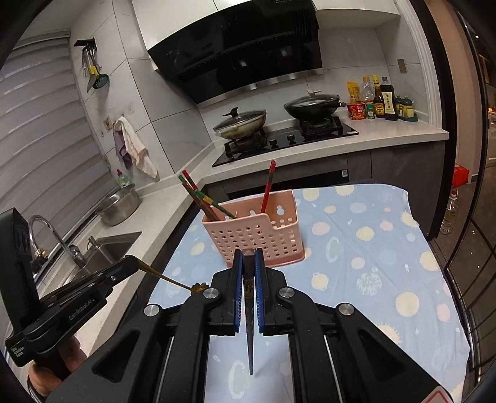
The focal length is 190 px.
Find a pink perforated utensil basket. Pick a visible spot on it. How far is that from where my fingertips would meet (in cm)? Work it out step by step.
Where the fingertips would meet: pixel (250, 261), depth: about 12.9 cm
Pink perforated utensil basket: pixel (272, 231), depth: about 35.6 cm
Ahead = object depth - fingertip depth = 35.6 - 12.9 = 22.7 cm
Right of the fingertips: about 4.3 cm
Down from the fingertips: about 0.7 cm
Straight-line distance = sqrt(ahead^2 + right^2 + down^2) = sqrt(22.7^2 + 4.3^2 + 0.7^2) = 23.1 cm
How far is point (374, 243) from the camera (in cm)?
35.4
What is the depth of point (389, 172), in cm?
72.2
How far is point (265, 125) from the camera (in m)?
1.255
